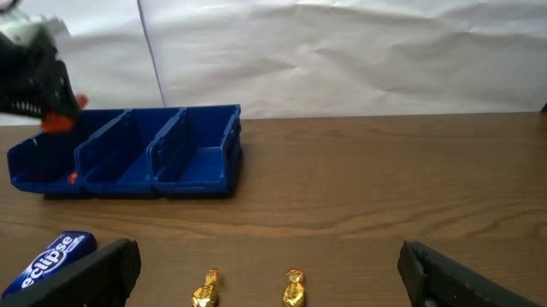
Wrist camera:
Say whether the blue packet at (74, 244) is left of the gripper. Answer yes or no.
Yes
How far does the TCP still need to travel forward to reach the level of the blue packet at (74, 244)?
0.137 m
